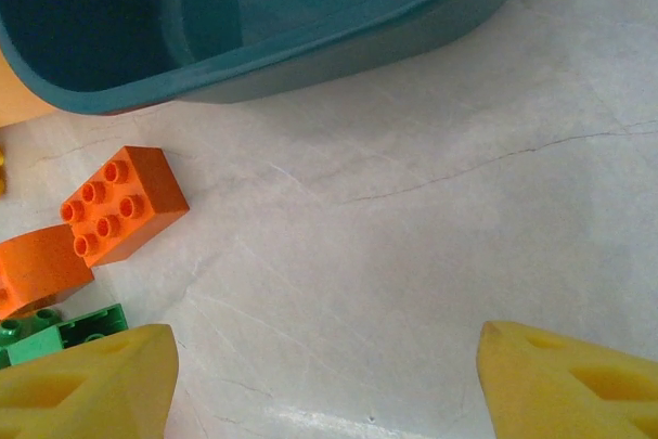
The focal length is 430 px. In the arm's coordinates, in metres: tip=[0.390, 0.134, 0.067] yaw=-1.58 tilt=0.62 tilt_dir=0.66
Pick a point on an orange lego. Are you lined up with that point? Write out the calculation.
Orange lego: pixel (31, 270)
Where the gripper would land if lowered straight down: (392, 290)
Offset right in the picture ≈ -0.163 m
Offset up in the picture ≈ -0.001 m
Picture right, in the arm's axes = (cos(yaw), sin(yaw)) = (cos(-1.58), sin(-1.58)) = (-0.009, -1.000)
Picture up, in the arm's axes = (-sin(yaw), cos(yaw)) = (1.000, -0.009)
Move = offset right × picture right + offset up × picture up = -0.163 × (-0.009, -1.000) + (-0.001) × (1.000, -0.009) = (0.000, 0.163) m
Goal = tip + move = (0.390, 0.134) + (0.000, 0.163) = (0.390, 0.297) m
Distance to move = √(0.000² + 0.163²) = 0.163 m
Lined up (within 0.02 m)? 0.163 ≥ 0.02, so no
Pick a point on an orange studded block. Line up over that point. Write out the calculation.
Orange studded block: pixel (132, 198)
Where the gripper would land if lowered straight down: (392, 290)
Offset right in the picture ≈ -0.094 m
Offset up in the picture ≈ 0.031 m
Picture right, in the arm's axes = (cos(yaw), sin(yaw)) = (cos(-1.58), sin(-1.58)) = (-0.009, -1.000)
Picture up, in the arm's axes = (-sin(yaw), cos(yaw)) = (1.000, -0.009)
Move = offset right × picture right + offset up × picture up = -0.094 × (-0.009, -1.000) + 0.031 × (1.000, -0.009) = (0.032, 0.094) m
Goal = tip + move = (0.390, 0.134) + (0.032, 0.094) = (0.422, 0.228) m
Distance to move = √(0.032² + 0.094²) = 0.099 m
Already lined up (within 0.02 m)? 0.099 ≥ 0.02, so no
